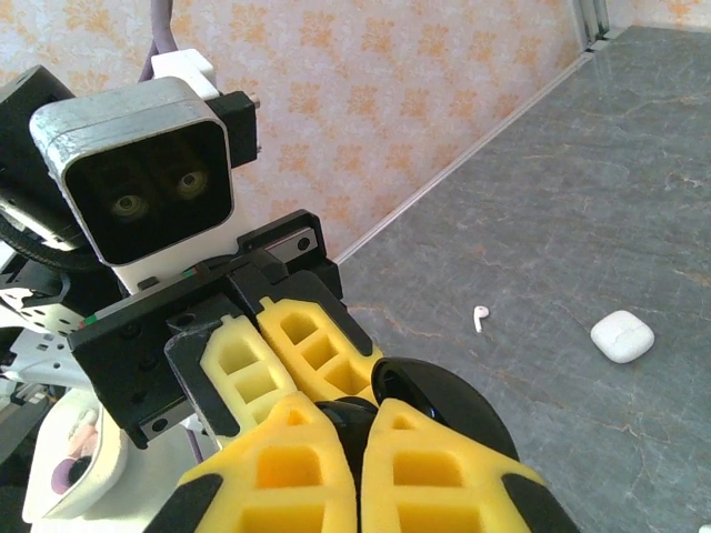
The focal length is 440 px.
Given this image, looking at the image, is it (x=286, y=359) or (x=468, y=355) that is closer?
(x=286, y=359)

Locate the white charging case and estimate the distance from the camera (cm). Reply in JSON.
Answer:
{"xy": [621, 335], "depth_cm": 40.1}

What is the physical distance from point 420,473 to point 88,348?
0.113m

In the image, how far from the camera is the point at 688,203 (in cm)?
46.3

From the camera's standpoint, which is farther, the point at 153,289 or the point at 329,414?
the point at 153,289

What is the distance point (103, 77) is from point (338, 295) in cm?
54.0

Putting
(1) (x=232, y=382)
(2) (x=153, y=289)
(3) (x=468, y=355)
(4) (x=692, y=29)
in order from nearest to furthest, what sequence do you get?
(1) (x=232, y=382) → (2) (x=153, y=289) → (3) (x=468, y=355) → (4) (x=692, y=29)

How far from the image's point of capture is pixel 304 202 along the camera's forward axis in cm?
74.6

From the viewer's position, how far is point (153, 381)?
0.157 meters

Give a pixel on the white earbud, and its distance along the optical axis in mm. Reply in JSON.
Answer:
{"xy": [479, 315], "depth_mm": 517}

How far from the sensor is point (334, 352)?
0.449ft

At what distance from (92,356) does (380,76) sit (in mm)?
642

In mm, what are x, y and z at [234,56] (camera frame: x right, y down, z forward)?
(-171, -284, 591)

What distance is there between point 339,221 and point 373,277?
0.168m

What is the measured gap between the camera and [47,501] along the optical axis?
1.572ft

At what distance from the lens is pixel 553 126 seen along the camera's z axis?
2.121ft

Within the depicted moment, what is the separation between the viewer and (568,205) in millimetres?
547

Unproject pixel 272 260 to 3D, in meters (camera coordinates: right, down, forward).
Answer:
(-0.031, -0.001, 0.157)

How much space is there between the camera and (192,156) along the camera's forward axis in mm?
117
